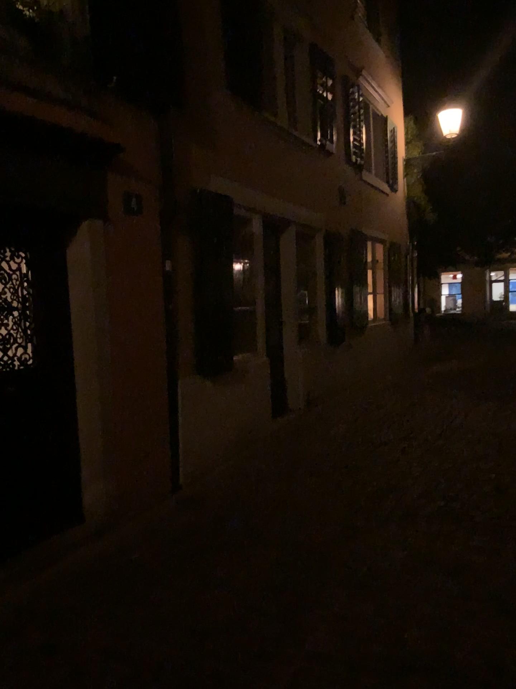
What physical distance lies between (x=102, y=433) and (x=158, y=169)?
197 centimetres

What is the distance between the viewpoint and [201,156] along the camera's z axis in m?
4.83

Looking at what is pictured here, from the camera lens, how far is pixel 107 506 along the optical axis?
3.80m

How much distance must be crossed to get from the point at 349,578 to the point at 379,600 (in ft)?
0.82

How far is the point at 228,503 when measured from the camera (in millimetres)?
4117

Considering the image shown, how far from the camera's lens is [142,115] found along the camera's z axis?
13.6 ft

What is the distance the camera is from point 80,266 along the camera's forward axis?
3.66 metres

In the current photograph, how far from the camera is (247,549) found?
3.43 meters

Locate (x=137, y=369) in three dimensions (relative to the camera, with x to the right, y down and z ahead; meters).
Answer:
(-0.85, 0.23, 4.08)

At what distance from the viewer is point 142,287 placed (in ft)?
13.6

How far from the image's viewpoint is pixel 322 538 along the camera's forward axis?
3.52 m

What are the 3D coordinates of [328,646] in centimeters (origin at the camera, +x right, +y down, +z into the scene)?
(31, 134, 249)

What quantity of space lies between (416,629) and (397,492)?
167cm

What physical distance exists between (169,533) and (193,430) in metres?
1.14

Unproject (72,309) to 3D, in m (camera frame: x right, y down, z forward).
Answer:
(-1.18, -0.18, 3.68)

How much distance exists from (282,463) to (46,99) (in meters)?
3.27

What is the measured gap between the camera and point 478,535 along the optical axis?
3400 millimetres
